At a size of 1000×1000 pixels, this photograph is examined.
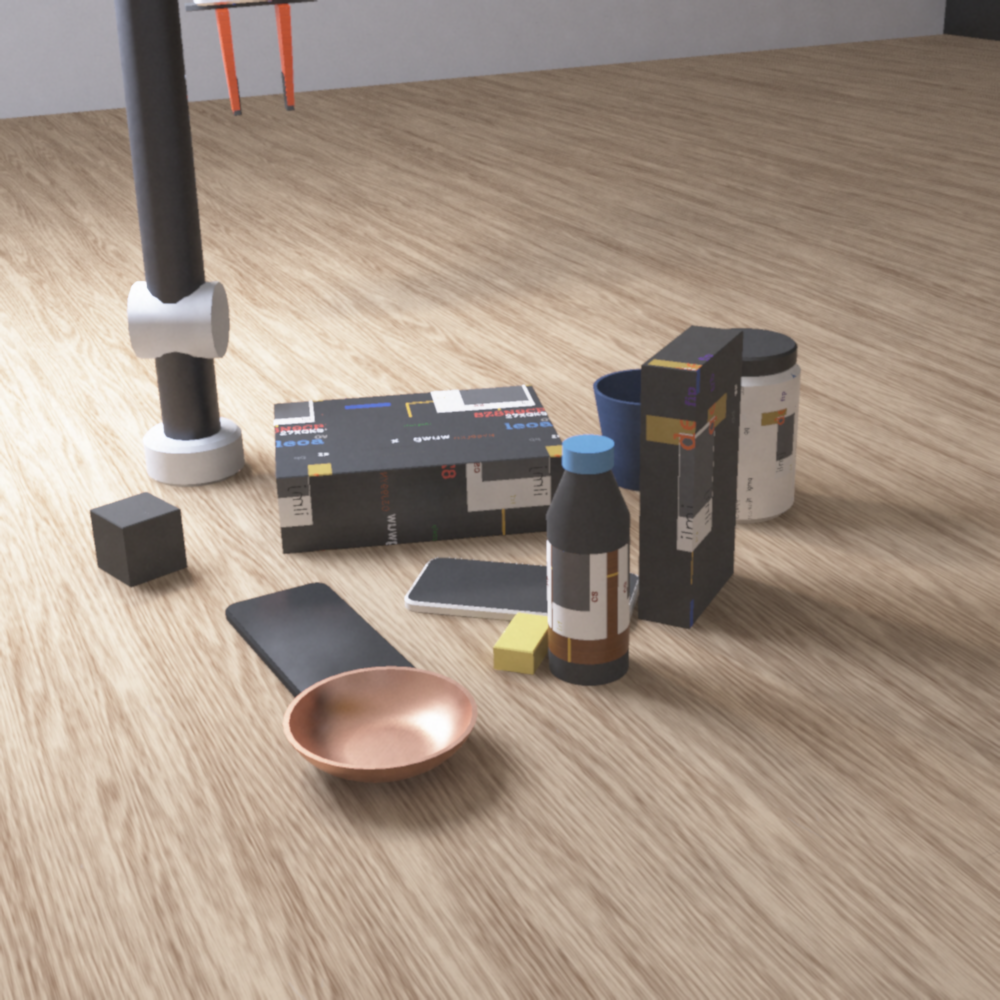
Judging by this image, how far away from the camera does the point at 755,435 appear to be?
3.551 feet

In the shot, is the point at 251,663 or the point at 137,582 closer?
the point at 251,663

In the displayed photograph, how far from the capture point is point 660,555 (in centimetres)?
95.5

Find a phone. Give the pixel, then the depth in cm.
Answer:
(310, 635), 95.4 cm

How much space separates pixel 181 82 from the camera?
1.12m

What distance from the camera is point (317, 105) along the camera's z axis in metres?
3.10

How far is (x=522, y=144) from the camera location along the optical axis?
2.62m

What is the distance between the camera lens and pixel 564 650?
2.953ft

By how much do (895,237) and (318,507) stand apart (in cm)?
111.5

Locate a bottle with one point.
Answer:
(588, 567)

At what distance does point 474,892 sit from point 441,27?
9.647 feet

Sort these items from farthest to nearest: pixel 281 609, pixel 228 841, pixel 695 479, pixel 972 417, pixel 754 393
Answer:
pixel 972 417, pixel 754 393, pixel 281 609, pixel 695 479, pixel 228 841

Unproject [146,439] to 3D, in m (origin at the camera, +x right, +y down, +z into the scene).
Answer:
(-0.288, -0.049, 1.218)

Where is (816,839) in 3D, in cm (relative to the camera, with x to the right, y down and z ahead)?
(16.0, 17.2, 75.8)

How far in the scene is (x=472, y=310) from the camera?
166.2cm

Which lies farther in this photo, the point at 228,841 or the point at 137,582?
the point at 137,582

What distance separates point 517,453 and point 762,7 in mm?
2956

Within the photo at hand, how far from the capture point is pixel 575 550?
0.87 m

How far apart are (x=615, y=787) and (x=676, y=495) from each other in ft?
0.69
